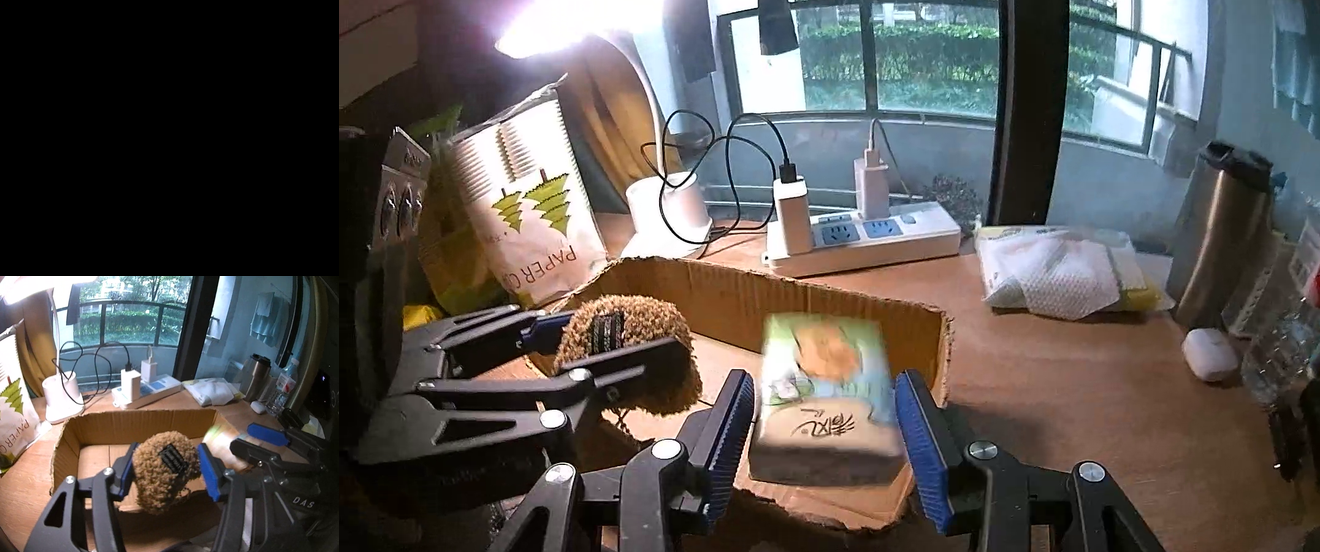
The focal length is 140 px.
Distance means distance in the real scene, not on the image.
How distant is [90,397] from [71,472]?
21.3 cm

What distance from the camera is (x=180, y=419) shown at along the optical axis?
223mm

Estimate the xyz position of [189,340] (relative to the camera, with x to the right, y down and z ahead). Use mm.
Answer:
(71, -252, 414)

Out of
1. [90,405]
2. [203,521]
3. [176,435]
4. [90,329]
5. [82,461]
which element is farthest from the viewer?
[90,329]

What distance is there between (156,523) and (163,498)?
0.103m

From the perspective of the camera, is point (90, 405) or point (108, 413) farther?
point (90, 405)

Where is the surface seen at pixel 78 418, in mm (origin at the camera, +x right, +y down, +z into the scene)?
(-134, 6, 166)

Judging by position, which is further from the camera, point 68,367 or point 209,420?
point 68,367

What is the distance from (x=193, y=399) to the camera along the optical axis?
37.8cm

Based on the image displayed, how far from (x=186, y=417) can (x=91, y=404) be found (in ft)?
0.746

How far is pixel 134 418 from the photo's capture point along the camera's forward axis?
0.198 meters

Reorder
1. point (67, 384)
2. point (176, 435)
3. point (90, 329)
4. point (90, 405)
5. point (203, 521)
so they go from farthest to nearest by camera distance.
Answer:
point (90, 329)
point (90, 405)
point (67, 384)
point (203, 521)
point (176, 435)

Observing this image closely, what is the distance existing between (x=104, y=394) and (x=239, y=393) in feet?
1.362

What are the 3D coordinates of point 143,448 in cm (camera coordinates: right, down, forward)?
(-1.9, 2.6, 9.8)

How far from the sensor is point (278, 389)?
348mm

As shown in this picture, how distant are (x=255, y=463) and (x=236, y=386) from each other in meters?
0.419

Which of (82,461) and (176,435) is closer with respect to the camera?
(176,435)

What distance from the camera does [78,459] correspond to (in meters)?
0.174

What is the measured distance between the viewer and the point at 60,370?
8.61 inches

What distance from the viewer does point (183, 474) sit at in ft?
0.310

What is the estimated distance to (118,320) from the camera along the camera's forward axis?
0.342 meters

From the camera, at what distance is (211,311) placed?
350mm

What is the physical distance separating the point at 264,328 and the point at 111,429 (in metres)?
1.935
